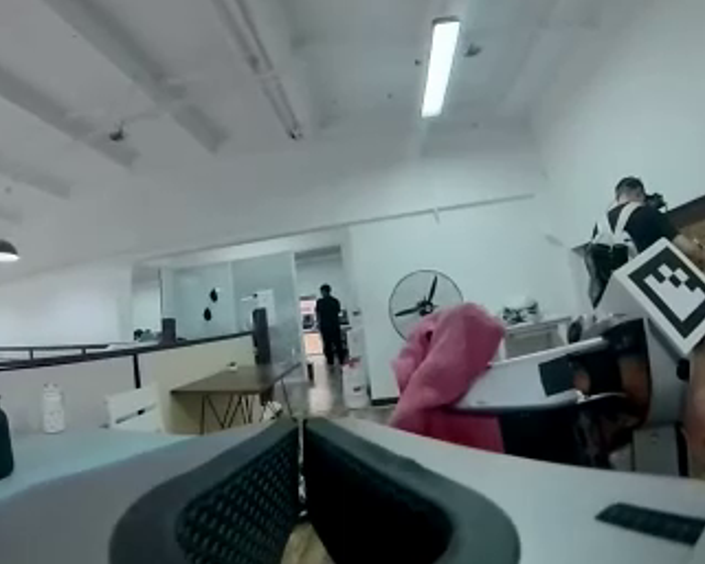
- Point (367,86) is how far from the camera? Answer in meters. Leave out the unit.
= 3.337
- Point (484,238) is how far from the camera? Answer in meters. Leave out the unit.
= 3.798
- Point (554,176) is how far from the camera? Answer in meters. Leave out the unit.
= 3.508
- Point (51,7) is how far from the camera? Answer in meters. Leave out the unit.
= 1.311
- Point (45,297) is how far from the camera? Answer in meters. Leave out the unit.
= 4.111
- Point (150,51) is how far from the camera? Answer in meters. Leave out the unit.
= 2.292
